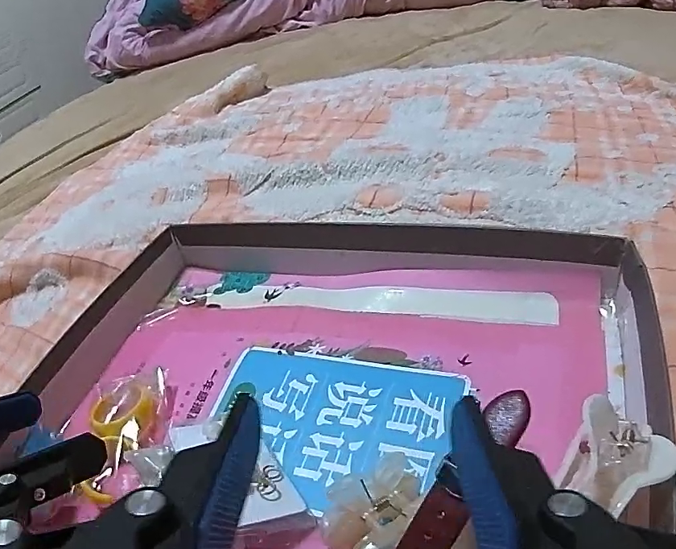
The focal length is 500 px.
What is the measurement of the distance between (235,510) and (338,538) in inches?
3.19

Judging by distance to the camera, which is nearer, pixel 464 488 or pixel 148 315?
pixel 464 488

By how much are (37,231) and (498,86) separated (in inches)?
23.25

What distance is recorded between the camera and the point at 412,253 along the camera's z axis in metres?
0.29

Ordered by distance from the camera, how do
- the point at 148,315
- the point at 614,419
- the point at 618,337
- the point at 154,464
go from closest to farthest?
the point at 614,419
the point at 154,464
the point at 618,337
the point at 148,315

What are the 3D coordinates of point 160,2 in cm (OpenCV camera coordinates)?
(-55.3, -84.2, 129.1)

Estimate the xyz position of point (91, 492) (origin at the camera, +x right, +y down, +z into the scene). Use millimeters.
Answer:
(-119, 103, 198)

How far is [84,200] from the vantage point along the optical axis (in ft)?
1.82

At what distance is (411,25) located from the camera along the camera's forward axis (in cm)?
104.4

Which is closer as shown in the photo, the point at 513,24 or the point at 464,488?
the point at 464,488

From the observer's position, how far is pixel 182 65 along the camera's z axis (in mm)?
1316

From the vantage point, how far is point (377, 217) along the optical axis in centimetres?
36.0

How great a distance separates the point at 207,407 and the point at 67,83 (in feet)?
8.75

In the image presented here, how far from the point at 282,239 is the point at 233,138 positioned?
1.030ft

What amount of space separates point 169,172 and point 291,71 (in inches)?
17.14

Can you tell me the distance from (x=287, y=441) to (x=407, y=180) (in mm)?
246

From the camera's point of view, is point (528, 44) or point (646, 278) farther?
point (528, 44)

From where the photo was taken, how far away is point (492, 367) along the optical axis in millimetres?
230

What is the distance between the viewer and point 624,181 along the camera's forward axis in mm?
344

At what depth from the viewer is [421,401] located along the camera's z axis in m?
0.22

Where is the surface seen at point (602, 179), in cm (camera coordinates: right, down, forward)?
(21.2, -7.8, 35.2)

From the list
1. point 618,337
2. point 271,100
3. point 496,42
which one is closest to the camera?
point 618,337

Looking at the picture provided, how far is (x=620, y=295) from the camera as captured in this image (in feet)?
0.76
